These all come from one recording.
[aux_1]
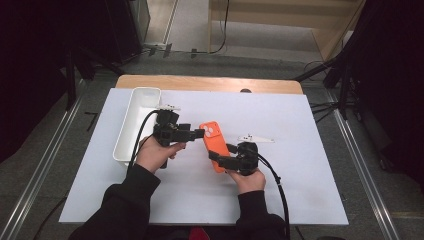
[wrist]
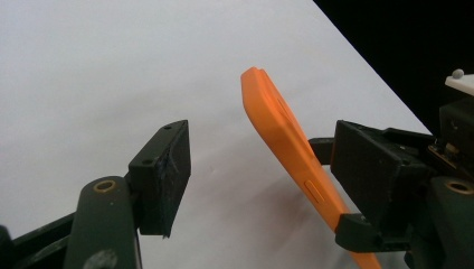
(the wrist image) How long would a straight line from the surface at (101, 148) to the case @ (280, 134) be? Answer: 146 millimetres
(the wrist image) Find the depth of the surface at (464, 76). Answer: 153 millimetres
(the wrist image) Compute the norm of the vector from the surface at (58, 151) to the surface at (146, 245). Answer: 93 millimetres
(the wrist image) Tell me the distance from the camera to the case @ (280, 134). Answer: 115 millimetres
